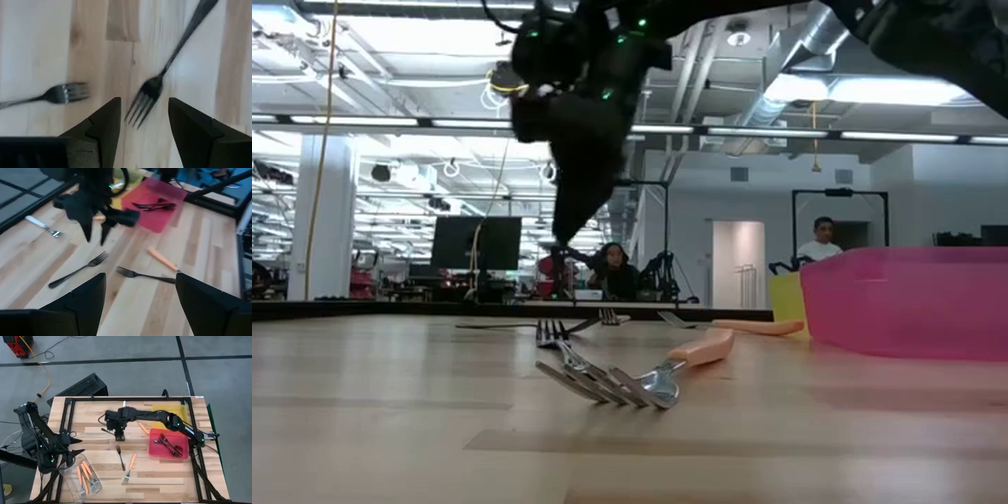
- How far must the arm move sideways so the gripper is aligned with the dark fork at [153, 87] (millimetres)?
- 17 mm to the right
- Is the dark fork at [153, 87] still farther away than 40 mm along the line the tool tip is pointing?
- Yes
